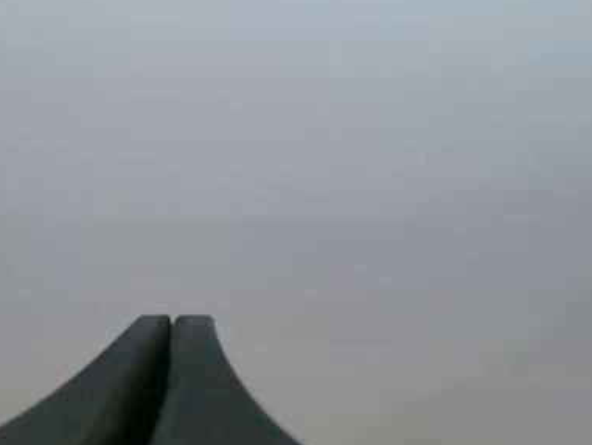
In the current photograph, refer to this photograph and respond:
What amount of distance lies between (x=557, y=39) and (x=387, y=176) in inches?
5.42

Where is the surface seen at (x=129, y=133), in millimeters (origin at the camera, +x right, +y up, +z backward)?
(-112, 60, -397)

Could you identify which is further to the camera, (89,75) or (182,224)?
(182,224)

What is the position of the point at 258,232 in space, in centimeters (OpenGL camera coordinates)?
(-2.7, -0.7, -42.5)

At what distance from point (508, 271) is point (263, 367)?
7.51 inches

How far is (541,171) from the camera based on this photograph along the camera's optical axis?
1.388 feet

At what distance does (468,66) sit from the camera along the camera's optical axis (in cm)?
39.7

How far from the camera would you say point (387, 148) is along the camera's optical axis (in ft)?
1.35

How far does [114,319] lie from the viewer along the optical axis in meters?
0.44

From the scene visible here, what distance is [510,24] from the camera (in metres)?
0.39

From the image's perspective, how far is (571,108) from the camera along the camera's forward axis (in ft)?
1.34

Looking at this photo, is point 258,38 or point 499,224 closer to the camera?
point 258,38

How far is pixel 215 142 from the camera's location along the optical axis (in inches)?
15.85

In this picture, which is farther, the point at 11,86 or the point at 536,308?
the point at 536,308

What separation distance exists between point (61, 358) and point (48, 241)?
0.10 metres

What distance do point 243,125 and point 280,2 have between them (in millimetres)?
82

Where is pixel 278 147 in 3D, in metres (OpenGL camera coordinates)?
(-0.012, 0.051, -0.406)

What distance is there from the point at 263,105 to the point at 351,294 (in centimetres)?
15.0

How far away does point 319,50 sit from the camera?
1.274ft

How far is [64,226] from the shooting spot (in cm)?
41.5

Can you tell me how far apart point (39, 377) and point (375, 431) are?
262 millimetres
